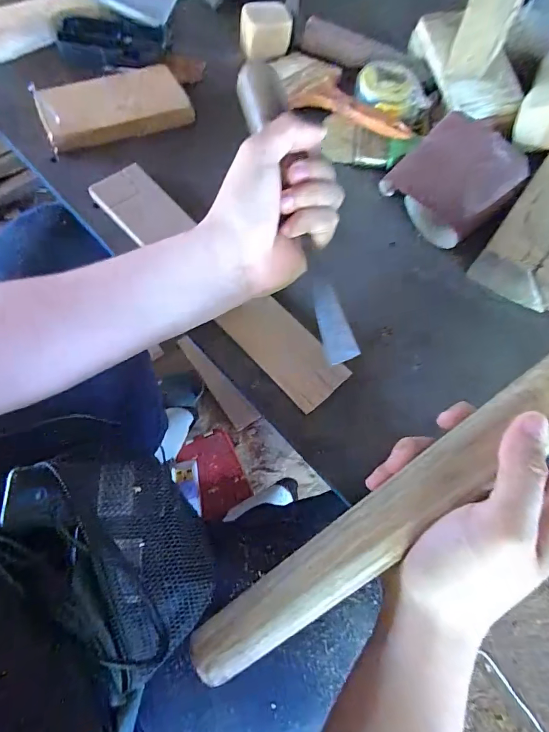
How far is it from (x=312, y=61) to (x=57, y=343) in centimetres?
41.0

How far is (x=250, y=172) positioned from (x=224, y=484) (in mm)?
667

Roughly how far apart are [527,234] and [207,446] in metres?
0.666

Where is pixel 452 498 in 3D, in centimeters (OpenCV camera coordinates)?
(9.2, 6.8, 20.7)

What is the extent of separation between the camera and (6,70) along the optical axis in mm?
425

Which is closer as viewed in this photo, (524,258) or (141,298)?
(141,298)

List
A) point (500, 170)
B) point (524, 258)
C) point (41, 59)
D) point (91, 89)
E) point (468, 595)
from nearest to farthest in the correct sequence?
1. point (468, 595)
2. point (524, 258)
3. point (500, 170)
4. point (91, 89)
5. point (41, 59)

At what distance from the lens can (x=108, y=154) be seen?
0.386m

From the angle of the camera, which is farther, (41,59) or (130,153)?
(41,59)

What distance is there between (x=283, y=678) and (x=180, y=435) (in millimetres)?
542

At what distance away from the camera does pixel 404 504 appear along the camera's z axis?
0.210 metres

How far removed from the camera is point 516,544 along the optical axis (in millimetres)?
177

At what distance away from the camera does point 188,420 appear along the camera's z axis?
0.851 meters

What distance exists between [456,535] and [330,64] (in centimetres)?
47.7

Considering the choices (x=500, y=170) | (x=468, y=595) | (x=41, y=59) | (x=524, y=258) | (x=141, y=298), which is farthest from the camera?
(x=41, y=59)

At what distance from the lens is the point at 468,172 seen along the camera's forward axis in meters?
0.348

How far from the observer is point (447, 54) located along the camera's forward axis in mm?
394

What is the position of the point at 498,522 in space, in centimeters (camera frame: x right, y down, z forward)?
(10.2, 7.1, 18.2)

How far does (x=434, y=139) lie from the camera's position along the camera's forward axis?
36.8cm

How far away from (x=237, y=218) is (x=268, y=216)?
2.1cm

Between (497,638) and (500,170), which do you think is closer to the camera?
(500,170)

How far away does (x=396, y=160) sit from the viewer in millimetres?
382

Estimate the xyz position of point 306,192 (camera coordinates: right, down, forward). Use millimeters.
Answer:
(21, -117, 271)
